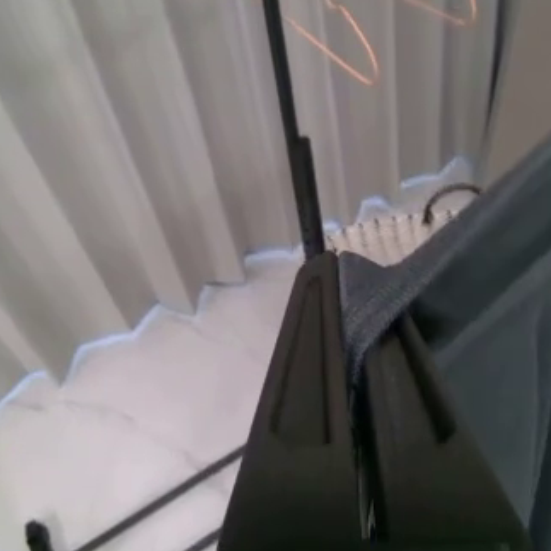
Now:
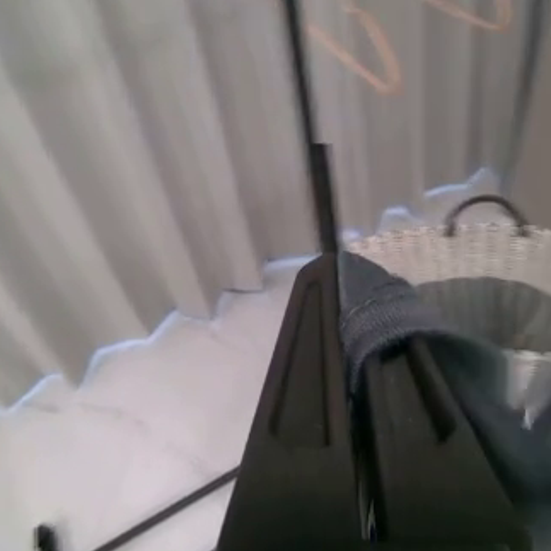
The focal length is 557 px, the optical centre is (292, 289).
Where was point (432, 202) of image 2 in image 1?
[408, 191]
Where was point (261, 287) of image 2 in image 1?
[243, 279]
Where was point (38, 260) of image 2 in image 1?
[19, 258]
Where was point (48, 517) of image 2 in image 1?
[38, 514]
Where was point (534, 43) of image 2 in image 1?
[504, 35]
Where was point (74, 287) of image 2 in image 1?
[56, 284]
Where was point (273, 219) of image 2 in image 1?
[253, 212]
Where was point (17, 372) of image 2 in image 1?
[1, 371]
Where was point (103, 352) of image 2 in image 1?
[86, 348]
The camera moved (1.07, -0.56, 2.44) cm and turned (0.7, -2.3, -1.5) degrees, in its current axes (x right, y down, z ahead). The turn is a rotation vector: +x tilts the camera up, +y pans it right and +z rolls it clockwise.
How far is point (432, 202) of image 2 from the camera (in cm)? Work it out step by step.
Same point in image 1: (408, 191)
Lens distortion: small
Without the rotation = (408, 191) rotated by (-0.7, 2.3, 1.5) degrees = (434, 201)
Parallax in x = 434 − 432 = 2 px, too small to triangulate
Estimated depth ≈ 193.4 cm
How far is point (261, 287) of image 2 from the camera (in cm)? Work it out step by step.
Same point in image 1: (243, 279)
Lens distortion: small
Without the rotation = (243, 279) rotated by (-0.7, 2.3, 1.5) degrees = (266, 285)
Parallax in x = 266 − 261 = 5 px, too small to triangulate
Estimated depth ≈ 168.7 cm
